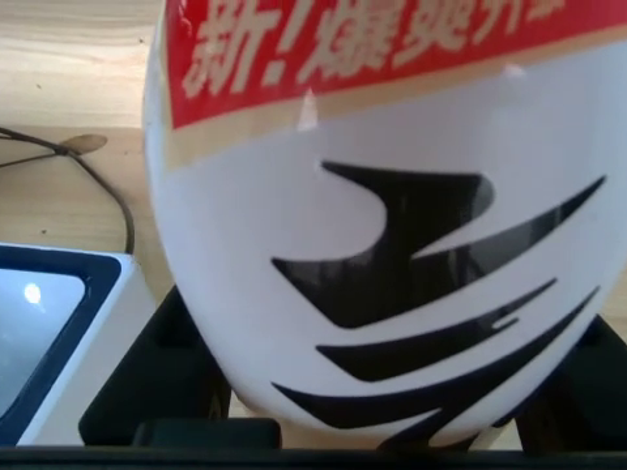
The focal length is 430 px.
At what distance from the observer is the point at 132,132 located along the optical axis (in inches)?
17.39

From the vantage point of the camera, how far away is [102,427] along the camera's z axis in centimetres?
6.6

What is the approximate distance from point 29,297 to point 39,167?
0.28 m

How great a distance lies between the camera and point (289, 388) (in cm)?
6.9

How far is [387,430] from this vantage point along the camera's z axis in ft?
0.23

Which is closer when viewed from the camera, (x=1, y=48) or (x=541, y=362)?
(x=541, y=362)

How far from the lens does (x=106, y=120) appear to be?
43.7 cm

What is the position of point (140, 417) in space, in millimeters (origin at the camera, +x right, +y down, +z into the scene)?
(-27, 29, 68)

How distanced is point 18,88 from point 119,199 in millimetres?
180

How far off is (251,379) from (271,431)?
0.48 inches

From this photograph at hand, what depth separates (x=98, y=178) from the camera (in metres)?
0.39

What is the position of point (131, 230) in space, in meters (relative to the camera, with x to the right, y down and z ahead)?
(-0.136, -0.003, 0.324)

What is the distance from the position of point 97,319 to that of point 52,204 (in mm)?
236

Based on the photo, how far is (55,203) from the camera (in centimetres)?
35.7

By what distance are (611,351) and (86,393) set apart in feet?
0.53

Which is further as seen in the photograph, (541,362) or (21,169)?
(21,169)

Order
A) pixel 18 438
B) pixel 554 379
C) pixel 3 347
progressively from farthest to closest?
1. pixel 3 347
2. pixel 18 438
3. pixel 554 379

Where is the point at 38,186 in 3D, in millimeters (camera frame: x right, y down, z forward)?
(-239, -43, 378)

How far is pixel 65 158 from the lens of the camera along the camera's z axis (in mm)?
417

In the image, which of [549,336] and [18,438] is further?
[18,438]

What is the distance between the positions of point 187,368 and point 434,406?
0.141ft

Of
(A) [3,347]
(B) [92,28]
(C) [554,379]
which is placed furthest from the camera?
(B) [92,28]

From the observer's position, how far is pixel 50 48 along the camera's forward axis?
1.301 ft
